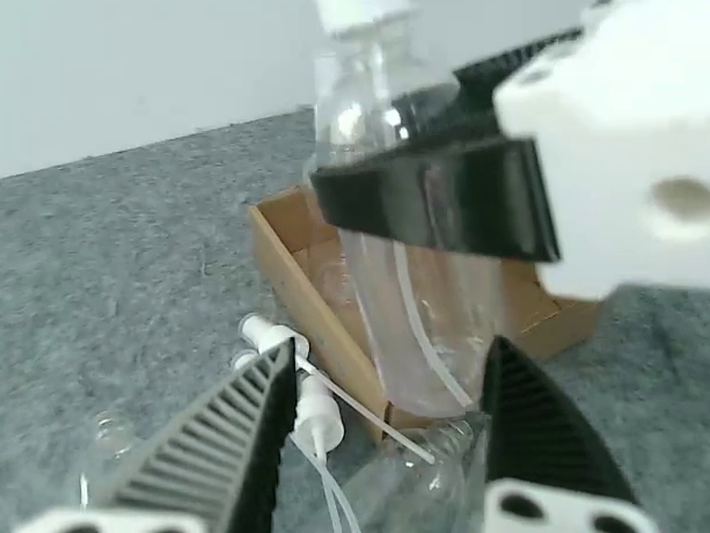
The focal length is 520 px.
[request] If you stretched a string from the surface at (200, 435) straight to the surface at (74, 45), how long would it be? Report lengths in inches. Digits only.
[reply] 20.3
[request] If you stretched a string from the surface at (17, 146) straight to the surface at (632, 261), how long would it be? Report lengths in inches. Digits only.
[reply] 23.9
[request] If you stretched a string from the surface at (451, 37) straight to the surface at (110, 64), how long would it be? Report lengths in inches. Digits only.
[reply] 15.2
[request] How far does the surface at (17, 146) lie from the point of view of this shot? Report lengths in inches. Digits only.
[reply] 20.8
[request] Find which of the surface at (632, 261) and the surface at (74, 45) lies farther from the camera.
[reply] surface at (74, 45)
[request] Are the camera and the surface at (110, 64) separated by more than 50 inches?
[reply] No.
